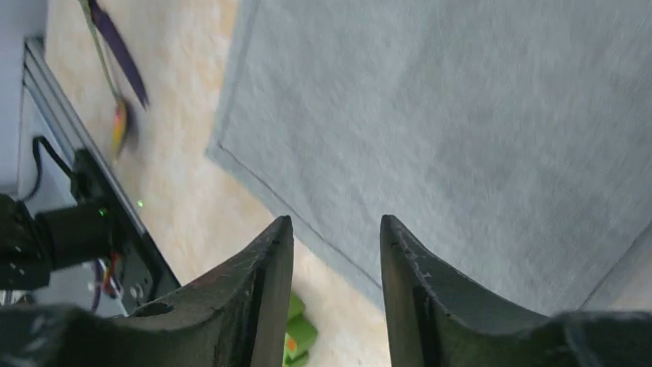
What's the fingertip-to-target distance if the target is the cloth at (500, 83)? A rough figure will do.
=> 9 cm
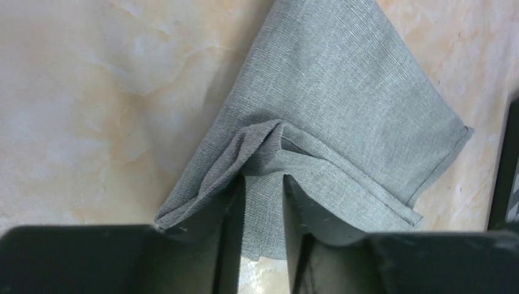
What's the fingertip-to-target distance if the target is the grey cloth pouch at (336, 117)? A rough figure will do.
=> 7 cm
